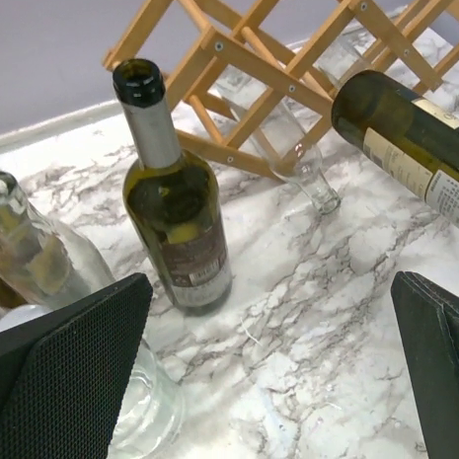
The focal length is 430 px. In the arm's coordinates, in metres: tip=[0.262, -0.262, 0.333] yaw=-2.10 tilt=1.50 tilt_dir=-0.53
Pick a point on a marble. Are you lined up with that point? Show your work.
Marble: at (286, 365)
Going straight down, the gripper lands at: (264, 441)
Gap right in the image: about 0.020 m
Gap up in the image: about 0.072 m
Image right, in the arm's axes = (cos(yaw), sin(yaw)) = (cos(-2.10), sin(-2.10)) = (-0.505, -0.863)
Image up, in the arm's axes = (-sin(yaw), cos(yaw)) = (0.863, -0.505)
Move = gap right * image right + gap up * image up = 0.020 * (-0.505, -0.863) + 0.072 * (0.863, -0.505) = (0.052, -0.054) m
Goal = tip + move = (0.262, -0.262) + (0.052, -0.054) = (0.314, -0.316) m
Distance to move = sqrt(0.052^2 + (-0.054)^2) = 0.075 m
Lined up (within 0.02 m)? 0.075 >= 0.02, so no
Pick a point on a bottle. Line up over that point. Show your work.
Bottle: at (455, 168)
Going straight down, the gripper lands at: (264, 441)
Gap right in the image: about 0.146 m
Gap up in the image: about 0.164 m
Image right, in the arm's axes = (cos(yaw), sin(yaw)) = (cos(-2.10), sin(-2.10)) = (-0.505, -0.863)
Image up, in the arm's axes = (-sin(yaw), cos(yaw)) = (0.863, -0.505)
Move = gap right * image right + gap up * image up = 0.146 * (-0.505, -0.863) + 0.164 * (0.863, -0.505) = (0.068, -0.209) m
Goal = tip + move = (0.262, -0.262) + (0.068, -0.209) = (0.330, -0.471) m
Distance to move = sqrt(0.068^2 + (-0.209)^2) = 0.220 m
Lined up before the move (within 0.02 m)? 0.220 >= 0.02, so no
